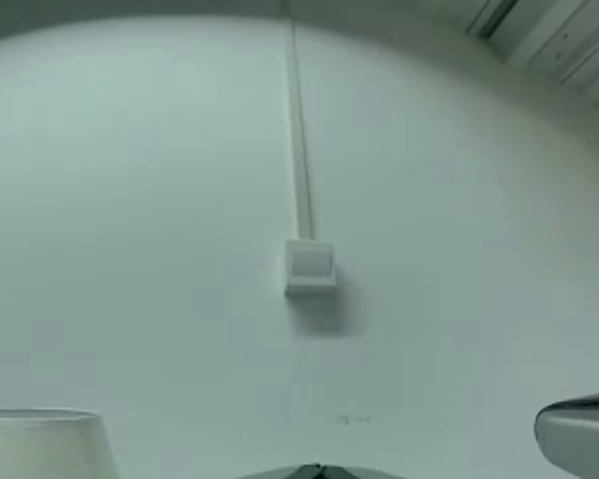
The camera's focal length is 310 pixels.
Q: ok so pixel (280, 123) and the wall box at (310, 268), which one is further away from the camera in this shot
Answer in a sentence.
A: It's pixel (280, 123).
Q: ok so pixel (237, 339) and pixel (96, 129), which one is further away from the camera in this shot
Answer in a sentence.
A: It's pixel (96, 129).
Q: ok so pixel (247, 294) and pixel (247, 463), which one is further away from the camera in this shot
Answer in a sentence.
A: It's pixel (247, 294).
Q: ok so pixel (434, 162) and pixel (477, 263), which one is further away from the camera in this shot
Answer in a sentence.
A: It's pixel (434, 162).
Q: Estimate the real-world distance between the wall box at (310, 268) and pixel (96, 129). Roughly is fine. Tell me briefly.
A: Best guess: 54cm.
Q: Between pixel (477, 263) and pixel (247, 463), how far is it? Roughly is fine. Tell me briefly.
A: Somewhere around 62cm.
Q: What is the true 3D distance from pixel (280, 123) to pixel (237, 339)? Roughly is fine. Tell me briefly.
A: Best guess: 47cm.
